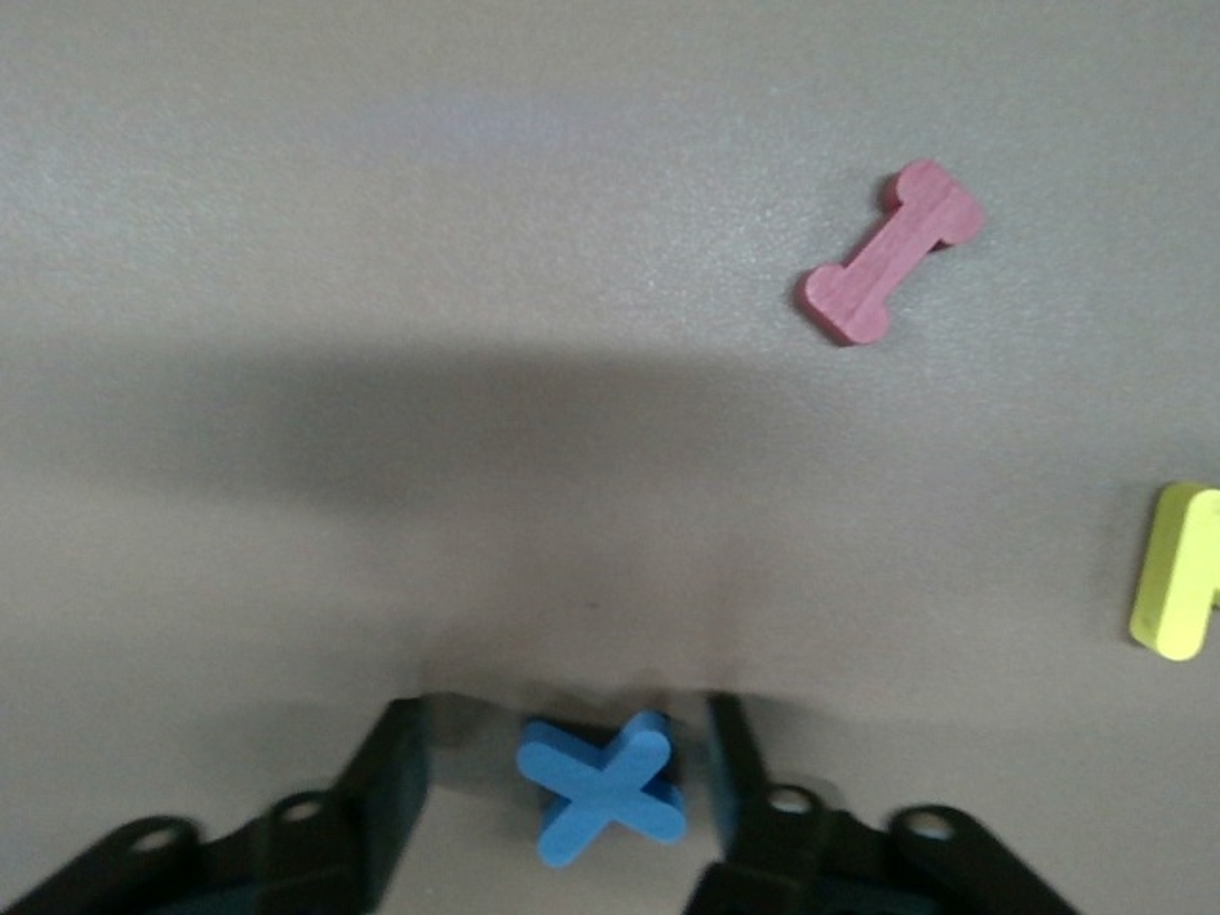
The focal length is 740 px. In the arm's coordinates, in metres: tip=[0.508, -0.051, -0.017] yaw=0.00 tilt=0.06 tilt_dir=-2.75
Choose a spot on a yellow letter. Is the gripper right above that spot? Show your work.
Yellow letter: at (1177, 572)
Where the gripper would land: (565, 729)
Gap right in the image ≈ 0.117 m
Gap up in the image ≈ 0.041 m
Image right, in the arm's axes = (cos(yaw), sin(yaw)) = (cos(0.00), sin(0.00)) = (1.000, 0.000)
Image up, in the arm's axes = (-sin(yaw), cos(yaw)) = (0.000, 1.000)
Move = gap right * image right + gap up * image up = 0.117 * (1.000, 0.000) + 0.041 * (0.000, 1.000) = (0.117, 0.041) m
Goal = tip + move = (0.508, -0.051) + (0.117, 0.041) = (0.625, -0.010) m
Distance to move = sqrt(0.117^2 + 0.041^2) = 0.124 m
Lined up (within 0.02 m)? 0.124 >= 0.02, so no
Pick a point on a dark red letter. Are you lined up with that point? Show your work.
Dark red letter: at (893, 250)
Where the gripper would land: (565, 729)
Gap right in the image ≈ 0.062 m
Gap up in the image ≈ 0.100 m
Image right, in the arm's axes = (cos(yaw), sin(yaw)) = (cos(0.00), sin(0.00)) = (1.000, 0.000)
Image up, in the arm's axes = (-sin(yaw), cos(yaw)) = (0.000, 1.000)
Move = gap right * image right + gap up * image up = 0.062 * (1.000, 0.000) + 0.100 * (0.000, 1.000) = (0.062, 0.100) m
Goal = tip + move = (0.508, -0.051) + (0.062, 0.100) = (0.570, 0.049) m
Distance to move = sqrt(0.062^2 + 0.100^2) = 0.118 m
Lined up (within 0.02 m)? 0.118 >= 0.02, so no
